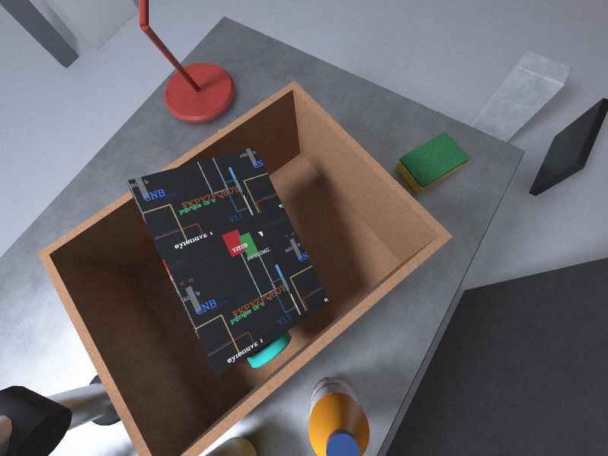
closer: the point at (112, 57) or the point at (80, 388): point at (80, 388)
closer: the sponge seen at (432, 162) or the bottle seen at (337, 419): bottle
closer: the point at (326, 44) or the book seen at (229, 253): book seen at (229, 253)
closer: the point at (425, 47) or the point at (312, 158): point at (312, 158)
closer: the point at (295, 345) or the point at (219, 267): point at (219, 267)
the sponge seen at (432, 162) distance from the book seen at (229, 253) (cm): 39
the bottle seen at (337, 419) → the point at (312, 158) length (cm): 40
